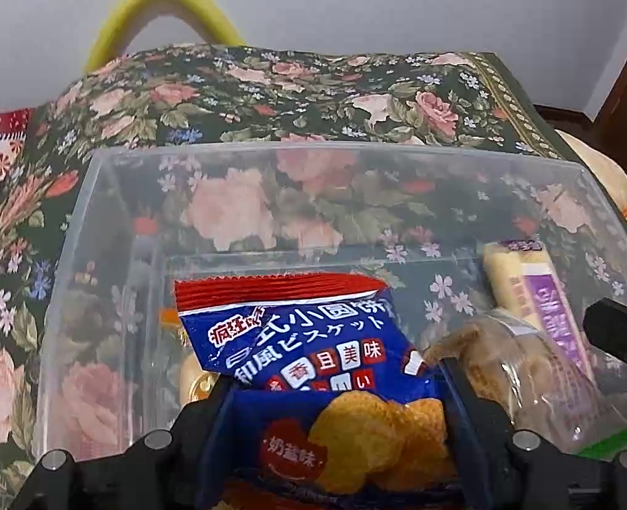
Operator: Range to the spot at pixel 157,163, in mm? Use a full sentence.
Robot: From where the picture was taken, the spot at pixel 157,163 is about 141 millimetres away.
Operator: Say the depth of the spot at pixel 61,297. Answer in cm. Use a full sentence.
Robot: The spot at pixel 61,297 appears at a camera distance of 10.1 centimetres.
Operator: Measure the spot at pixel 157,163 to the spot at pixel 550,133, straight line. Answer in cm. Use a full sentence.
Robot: The straight-line distance between the spot at pixel 157,163 and the spot at pixel 550,133 is 40.0 centimetres.
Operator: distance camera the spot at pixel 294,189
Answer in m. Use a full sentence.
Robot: The estimated depth of the spot at pixel 294,189 from the camera is 0.170 metres.
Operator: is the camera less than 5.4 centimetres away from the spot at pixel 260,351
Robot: No.
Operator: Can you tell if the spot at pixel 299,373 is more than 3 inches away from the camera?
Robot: Yes.
